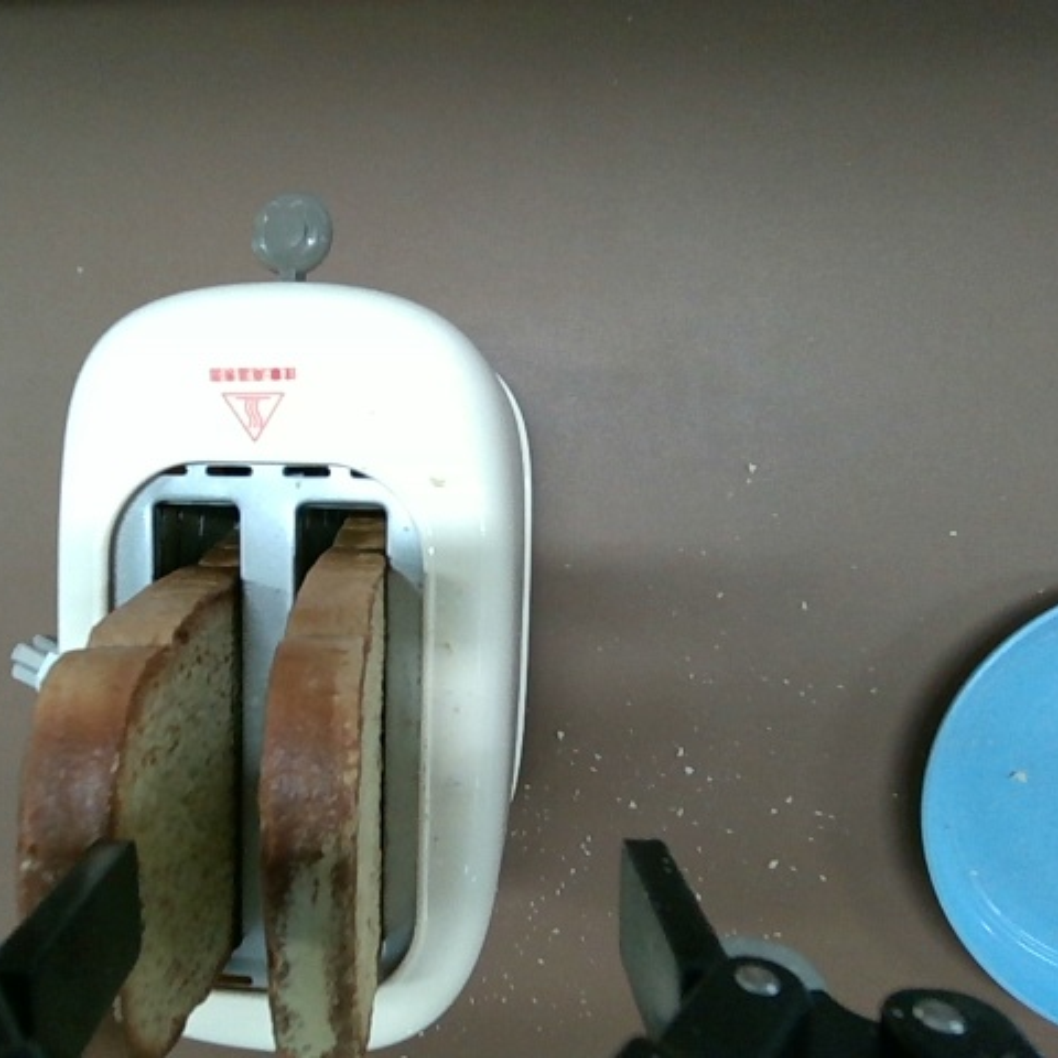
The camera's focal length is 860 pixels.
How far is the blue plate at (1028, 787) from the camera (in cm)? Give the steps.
Actual size ≈ 16.0 cm
Edges: (1027, 624), (1027, 1003)
Size in the image = 1003 - 624 = 379 px
Distance from the camera = focal length * actual size / size in the image = 860 * 16.0 / 379 = 36.3 cm
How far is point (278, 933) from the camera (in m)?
0.158
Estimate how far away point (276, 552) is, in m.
0.235
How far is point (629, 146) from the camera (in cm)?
36.4
